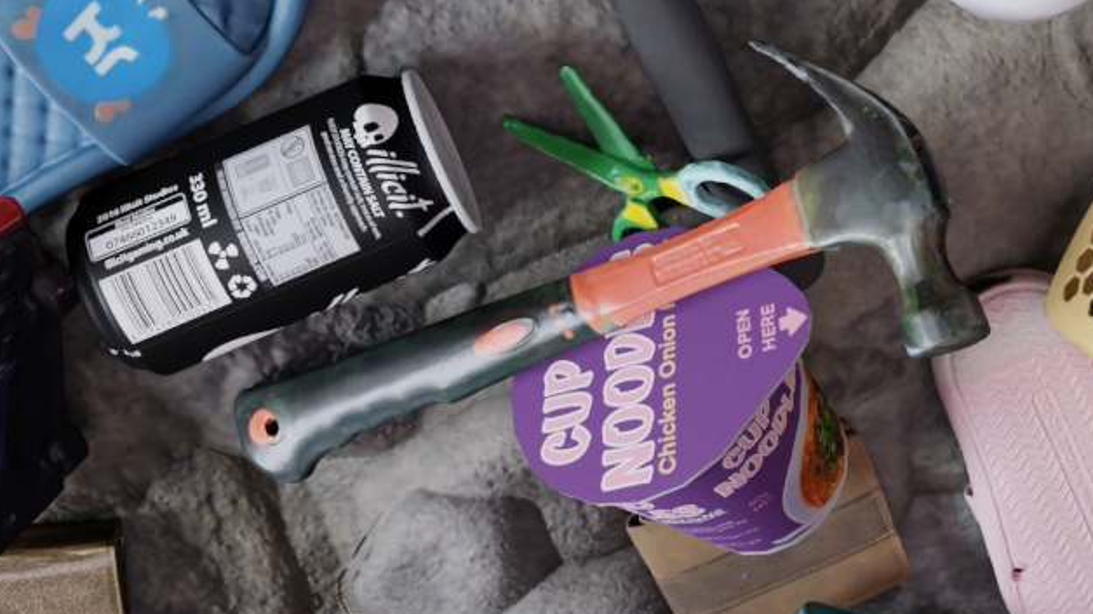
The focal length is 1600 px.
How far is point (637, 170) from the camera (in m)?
0.66
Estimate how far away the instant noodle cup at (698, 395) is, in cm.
68.5
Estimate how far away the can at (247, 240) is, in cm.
63.2
